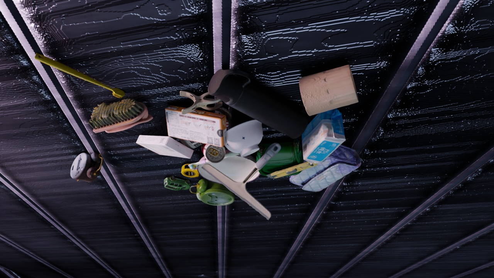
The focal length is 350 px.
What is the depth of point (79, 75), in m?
0.76
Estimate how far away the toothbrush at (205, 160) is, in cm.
97.2
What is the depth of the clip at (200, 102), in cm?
81.4
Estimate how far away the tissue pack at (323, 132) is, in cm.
87.6
